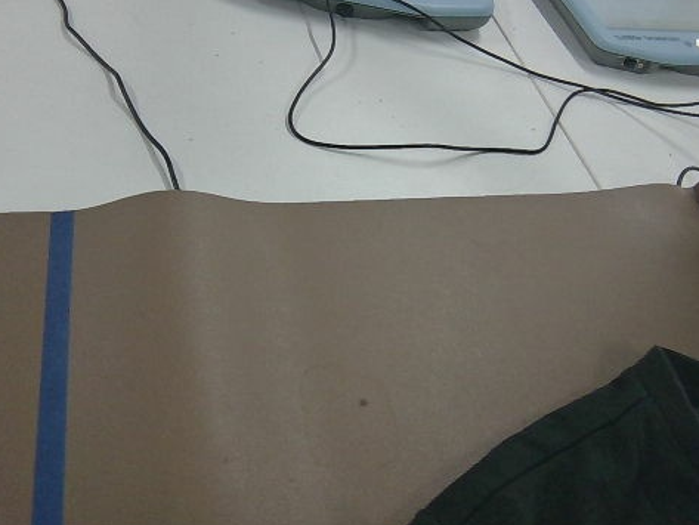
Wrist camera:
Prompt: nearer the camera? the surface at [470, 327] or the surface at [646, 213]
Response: The surface at [470, 327].

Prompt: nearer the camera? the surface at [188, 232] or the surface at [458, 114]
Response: The surface at [188, 232].

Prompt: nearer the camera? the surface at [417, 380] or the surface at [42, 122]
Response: The surface at [417, 380].

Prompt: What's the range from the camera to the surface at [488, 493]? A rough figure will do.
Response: About 0.27 m.

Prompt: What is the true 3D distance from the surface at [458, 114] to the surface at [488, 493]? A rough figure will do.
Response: About 0.41 m.

